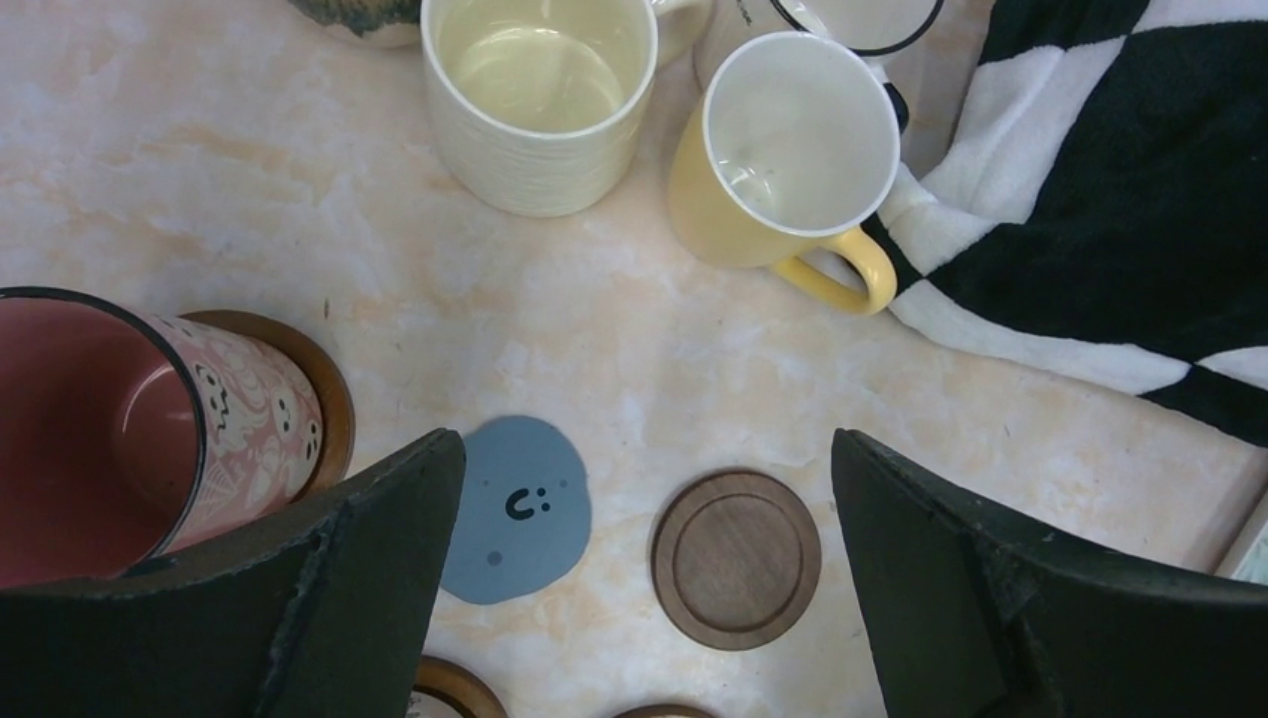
The physical width of the brown coaster located at [737, 557] comes out to 8.9 cm.
The range from the camera to the cream mug located at [543, 66] is 32.7 cm.
The image puts the brown coaster located at [737, 557] at a depth of 32.8 cm.
The distance between the camera and the pink ghost mug located at [160, 412] comes out to 27.1 cm.
